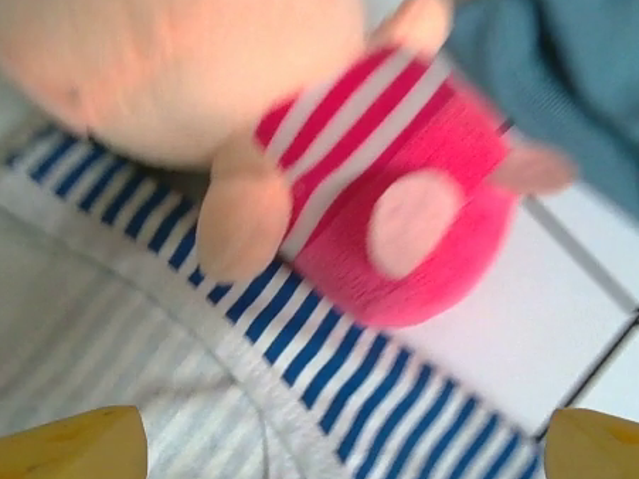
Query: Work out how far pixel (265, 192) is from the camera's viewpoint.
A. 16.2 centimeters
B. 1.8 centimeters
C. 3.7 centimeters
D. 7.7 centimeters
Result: A.
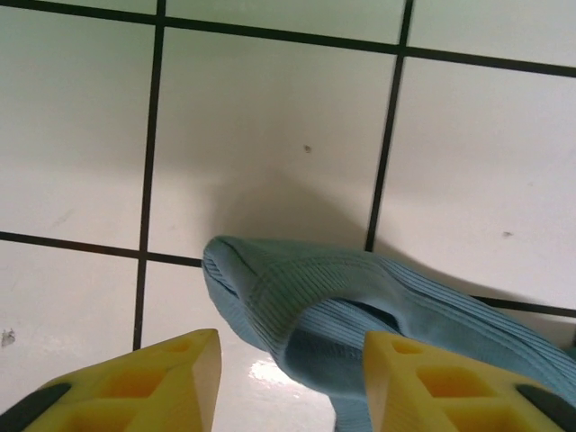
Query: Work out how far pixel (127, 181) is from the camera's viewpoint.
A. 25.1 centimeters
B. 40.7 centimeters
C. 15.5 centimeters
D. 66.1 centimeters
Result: C.
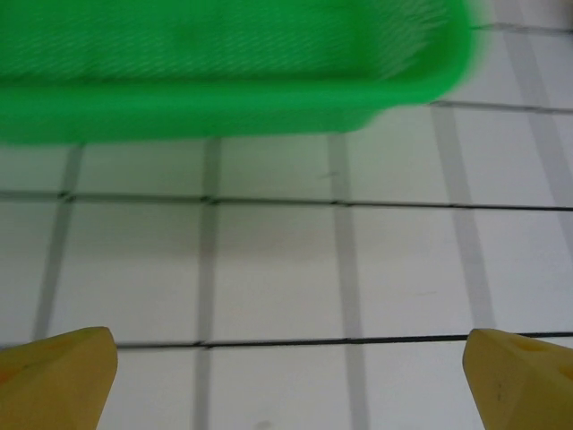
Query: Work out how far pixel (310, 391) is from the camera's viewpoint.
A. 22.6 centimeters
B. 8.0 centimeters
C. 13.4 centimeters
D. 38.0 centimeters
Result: A.
